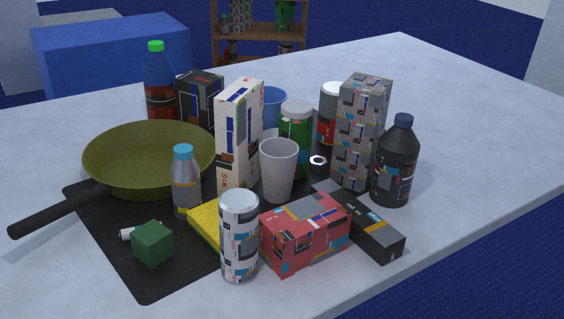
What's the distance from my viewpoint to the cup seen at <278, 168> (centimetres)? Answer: 78 cm
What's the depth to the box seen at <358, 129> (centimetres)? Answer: 80 cm
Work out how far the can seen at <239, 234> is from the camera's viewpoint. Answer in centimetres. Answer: 62 cm
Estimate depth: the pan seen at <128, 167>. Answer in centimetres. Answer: 90 cm
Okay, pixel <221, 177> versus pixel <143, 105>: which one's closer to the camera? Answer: pixel <221, 177>
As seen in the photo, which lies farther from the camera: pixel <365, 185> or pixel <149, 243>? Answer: pixel <365, 185>
